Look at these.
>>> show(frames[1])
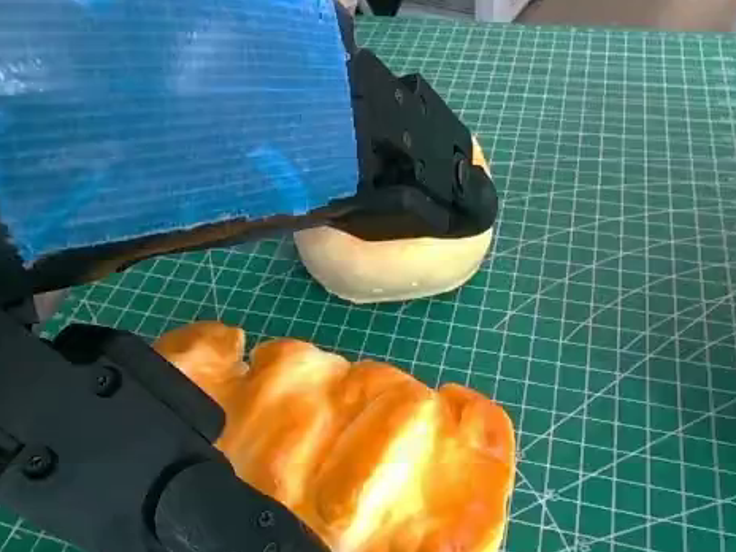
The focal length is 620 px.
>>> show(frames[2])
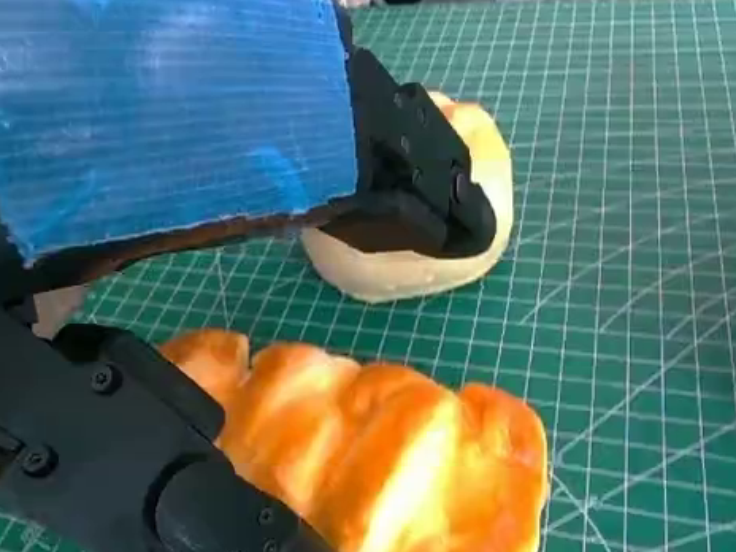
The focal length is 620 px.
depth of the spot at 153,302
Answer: Somewhere near 24 cm.
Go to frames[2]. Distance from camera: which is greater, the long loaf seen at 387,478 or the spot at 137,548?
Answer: The long loaf seen at 387,478, it's more distant.
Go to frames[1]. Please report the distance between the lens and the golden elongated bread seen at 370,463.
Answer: Roughly 14 cm.
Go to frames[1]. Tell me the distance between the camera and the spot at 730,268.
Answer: About 23 cm from the camera.
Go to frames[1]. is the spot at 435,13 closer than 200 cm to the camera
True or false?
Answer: true
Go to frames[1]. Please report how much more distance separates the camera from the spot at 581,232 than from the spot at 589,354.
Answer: The spot at 581,232 is 4 cm farther back.
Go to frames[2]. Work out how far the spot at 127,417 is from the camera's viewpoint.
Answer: I'd estimate 8 cm.
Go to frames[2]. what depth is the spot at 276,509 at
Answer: Around 9 cm.
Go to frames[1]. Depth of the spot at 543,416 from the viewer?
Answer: Looks like 20 cm.
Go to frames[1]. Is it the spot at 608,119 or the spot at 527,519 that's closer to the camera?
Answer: Closer: the spot at 527,519
